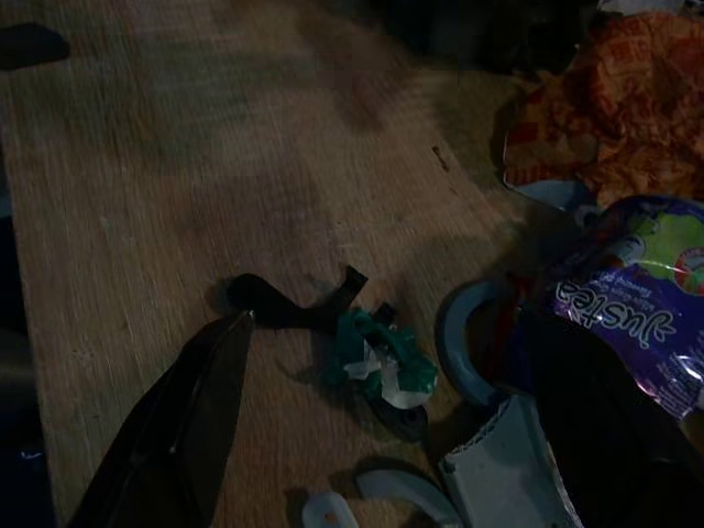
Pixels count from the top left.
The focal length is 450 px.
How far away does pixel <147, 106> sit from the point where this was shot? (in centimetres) Estimated at 22.1 centimetres.
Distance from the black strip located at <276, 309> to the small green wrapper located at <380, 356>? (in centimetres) Roughly 4.7 centimetres in a straight line.
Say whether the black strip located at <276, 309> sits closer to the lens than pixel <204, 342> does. no
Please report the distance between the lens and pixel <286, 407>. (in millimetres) I'd estimate 174 millimetres.
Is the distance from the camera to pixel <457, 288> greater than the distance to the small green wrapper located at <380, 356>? yes
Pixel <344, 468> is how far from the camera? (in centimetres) About 17.0 centimetres.
